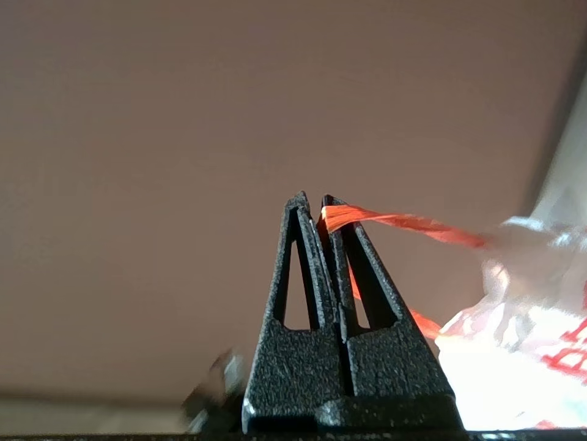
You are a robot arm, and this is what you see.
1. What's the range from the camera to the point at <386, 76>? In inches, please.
30.4 inches.
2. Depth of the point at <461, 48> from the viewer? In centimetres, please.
82.3 centimetres.
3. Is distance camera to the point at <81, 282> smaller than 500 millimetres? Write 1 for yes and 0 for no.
0
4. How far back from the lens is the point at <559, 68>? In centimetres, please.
92.0 centimetres.
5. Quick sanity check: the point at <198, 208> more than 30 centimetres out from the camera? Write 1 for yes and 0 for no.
1
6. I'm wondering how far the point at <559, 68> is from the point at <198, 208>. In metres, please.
0.884 metres.
